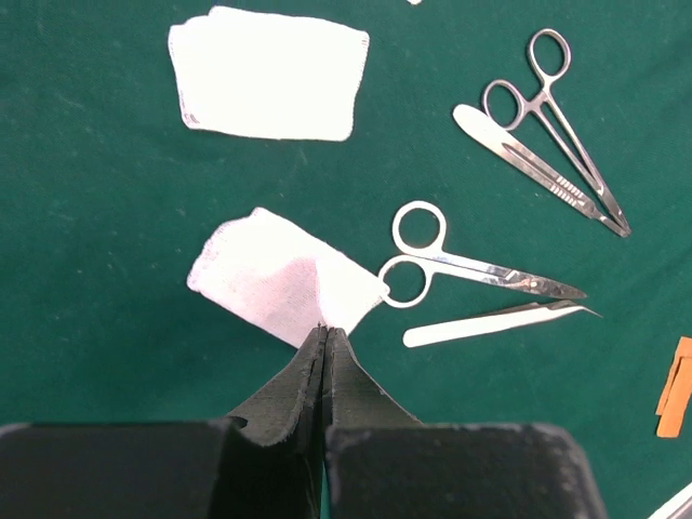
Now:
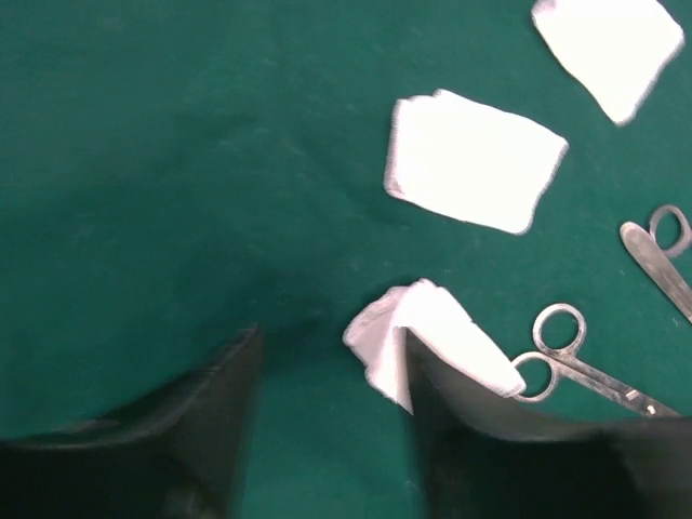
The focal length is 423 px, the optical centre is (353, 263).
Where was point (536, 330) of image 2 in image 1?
[396, 233]
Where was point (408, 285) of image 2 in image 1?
[240, 218]
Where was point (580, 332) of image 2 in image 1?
[441, 226]
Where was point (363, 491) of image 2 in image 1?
hidden
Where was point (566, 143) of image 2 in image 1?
[366, 35]
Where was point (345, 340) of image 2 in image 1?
[191, 285]
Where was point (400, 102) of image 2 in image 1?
[171, 28]
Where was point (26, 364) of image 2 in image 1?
out of view
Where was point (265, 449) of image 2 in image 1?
[145, 415]
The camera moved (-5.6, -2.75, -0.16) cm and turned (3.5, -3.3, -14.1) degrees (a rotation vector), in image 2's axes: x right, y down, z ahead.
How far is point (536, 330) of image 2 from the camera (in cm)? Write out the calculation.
In image 1: (396, 233)
Lens distortion: small
Corrected for the turn = (396, 233) rotated by (-3.5, 3.3, 14.1) degrees = (423, 273)
Parallax in x = 423 - 536 = -113 px
Pixels from centre = 423 - 353 = 70 px
Depth = (focal length × move right - pixels from centre × move ahead) / parallax = (423 × (-5.6) - 70 × (-0.16)) / (-113) = (-2368.8 - (-11.2)) / (-113) = -2357.6 / (-113) = 20.9 cm
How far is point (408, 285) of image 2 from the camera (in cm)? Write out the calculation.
In image 1: (240, 218)
Lens distortion: small
Corrected for the turn = (240, 218) rotated by (-3.5, 3.3, 14.1) degrees = (277, 221)
Parallax in x = 277 - 408 = -131 px
Pixels from centre = 277 - 353 = -76 px
Depth = (focal length × move right - pixels from centre × move ahead) / parallax = (423 × (-5.6) - (-76) × (-0.16)) / (-131) = (-2368.8 - 12.16) / (-131) = -2380.96 / (-131) = 18.2 cm
